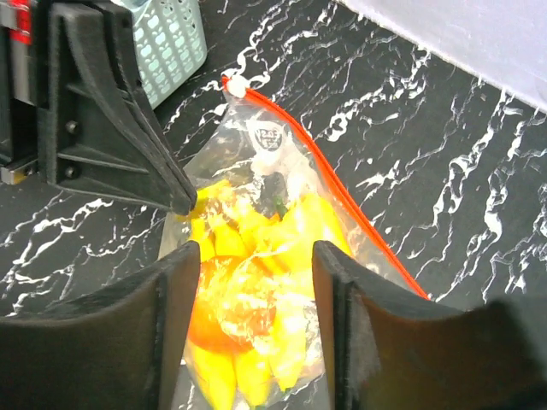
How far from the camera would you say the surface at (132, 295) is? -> 83 millimetres
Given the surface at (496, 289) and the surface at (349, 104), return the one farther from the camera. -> the surface at (349, 104)
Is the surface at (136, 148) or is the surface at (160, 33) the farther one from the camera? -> the surface at (160, 33)
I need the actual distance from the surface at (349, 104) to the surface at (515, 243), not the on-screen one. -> 258 millimetres
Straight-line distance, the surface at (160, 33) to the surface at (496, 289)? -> 464 millimetres
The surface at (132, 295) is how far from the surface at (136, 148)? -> 134 millimetres
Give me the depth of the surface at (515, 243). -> 378 millimetres
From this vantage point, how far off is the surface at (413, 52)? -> 469 millimetres
